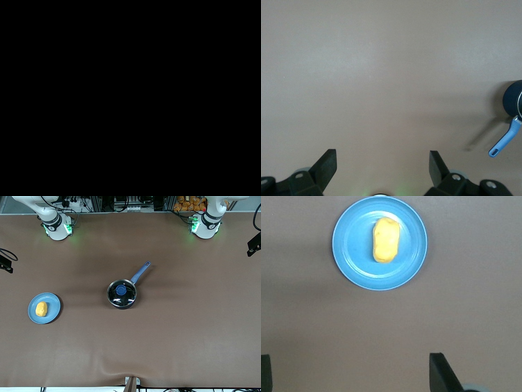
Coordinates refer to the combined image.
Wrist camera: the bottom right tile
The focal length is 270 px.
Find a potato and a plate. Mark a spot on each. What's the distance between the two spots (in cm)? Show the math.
Potato: at (385, 239), depth ≈ 53.7 cm
Plate: at (352, 246), depth ≈ 57.8 cm
Difference in the image plane ≈ 6.7 cm
Depth difference = 57.8 - 53.7 = 4.1 cm
Total distance = √(difference in the image plane² + depth difference²) = √(6.7² + 4.1²) = 7.9 cm
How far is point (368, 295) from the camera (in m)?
0.60
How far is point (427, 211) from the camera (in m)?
0.57
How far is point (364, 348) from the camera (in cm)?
61.8
